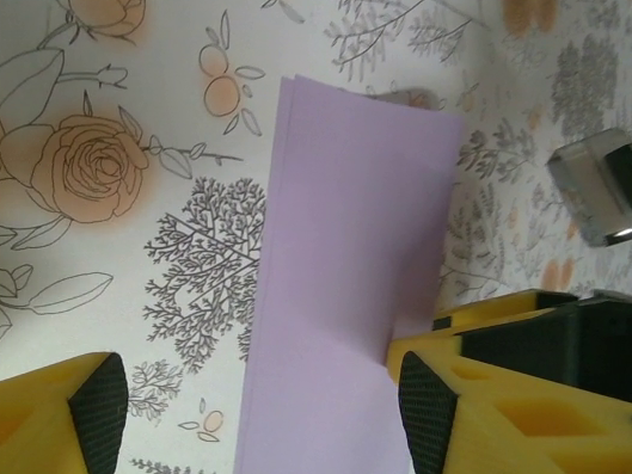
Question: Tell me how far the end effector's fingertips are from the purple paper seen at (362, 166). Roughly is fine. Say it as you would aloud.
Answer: Eleven centimetres.

